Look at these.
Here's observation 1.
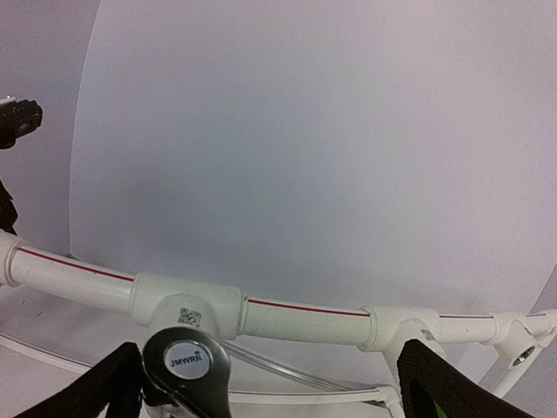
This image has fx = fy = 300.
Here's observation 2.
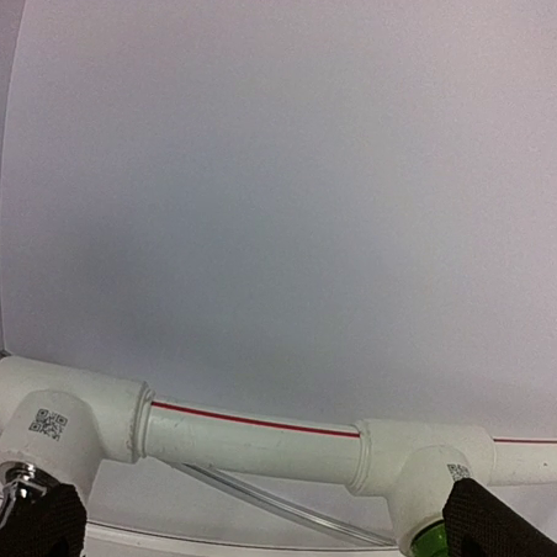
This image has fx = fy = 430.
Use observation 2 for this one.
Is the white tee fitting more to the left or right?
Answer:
left
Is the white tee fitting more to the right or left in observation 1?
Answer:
left
